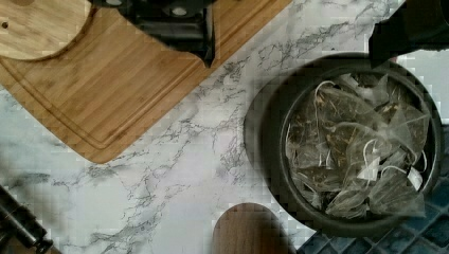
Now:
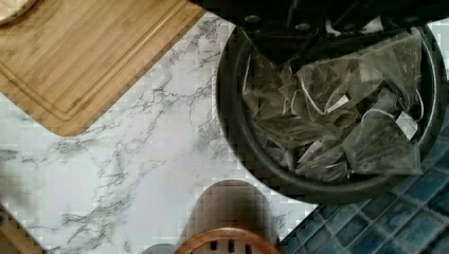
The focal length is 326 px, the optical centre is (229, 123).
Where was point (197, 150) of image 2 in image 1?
[218, 176]
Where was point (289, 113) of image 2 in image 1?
[323, 165]
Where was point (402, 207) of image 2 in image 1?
[401, 234]
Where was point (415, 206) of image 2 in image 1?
[412, 235]
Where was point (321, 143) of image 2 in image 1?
[348, 190]
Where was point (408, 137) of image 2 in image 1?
[416, 188]
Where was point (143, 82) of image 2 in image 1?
[169, 115]
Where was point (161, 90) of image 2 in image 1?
[188, 122]
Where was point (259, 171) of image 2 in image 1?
[295, 211]
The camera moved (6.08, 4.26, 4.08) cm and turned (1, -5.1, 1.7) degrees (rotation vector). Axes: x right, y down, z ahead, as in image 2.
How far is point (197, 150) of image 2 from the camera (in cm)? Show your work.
Same point in image 1: (218, 176)
Lens distortion: small
Corrected for the turn = (218, 176) rotated by (-1, 5.1, -1.7) degrees = (249, 182)
Disparity in x = 249 − 197 = 52 px
Pixels from centre = 249 − 229 = 20 px
Depth = (focal length × move right − pixels from centre × move ahead) ÷ disparity = (326 × 6.08 − 20 × 4.08) ÷ 52 = (1982.08 − 81.6) ÷ 52 = 1900.48 ÷ 52 = 36.5 cm
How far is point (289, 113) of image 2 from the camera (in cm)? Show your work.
Same point in image 1: (323, 165)
Lens distortion: small
Corrected for the turn = (323, 165) rotated by (-1, 5.1, -1.7) degrees = (357, 169)
Disparity in x = 357 − 289 = 68 px
Pixels from centre = 357 − 229 = 128 px
Depth = (focal length × move right − pixels from centre × move ahead) ÷ disparity = (326 × 6.08 − 128 × 4.08) ÷ 68 = (1982.08 − 522.24) ÷ 68 = 1459.84 ÷ 68 = 21.5 cm
